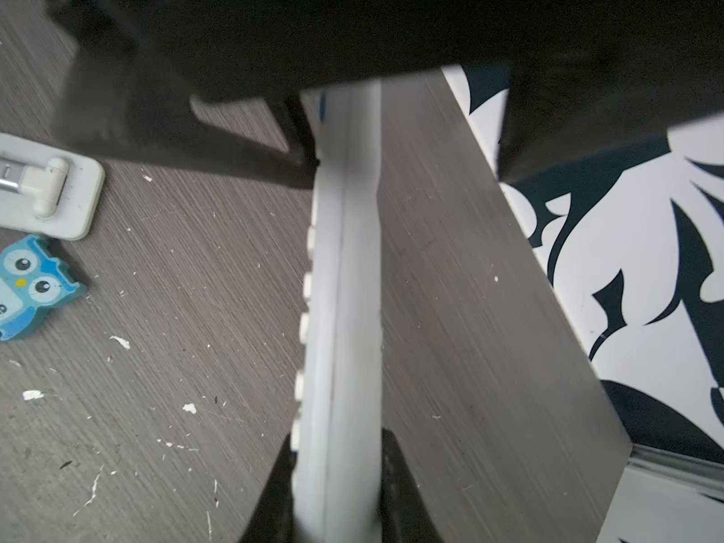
How far is the flat grey-white tray at x=78, y=188 to the remote at x=342, y=301, in centimeters?
=> roughly 27.5cm
How far is the spot at x=359, y=460 away from the spot at x=323, y=226, in centimeters?
=> roughly 5.2cm
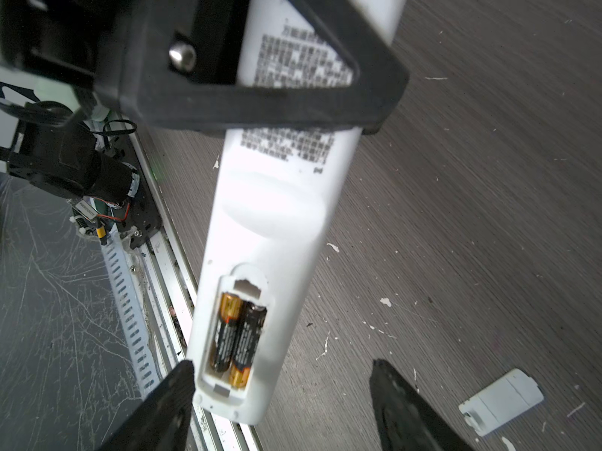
How far is the cover at x=500, y=402 to the tabletop at x=525, y=195, in centimeters?
=> roughly 17.4cm
How far is the spot at x=268, y=251 away from the spot at x=147, y=237, in centimeters?
=> roughly 34.5cm
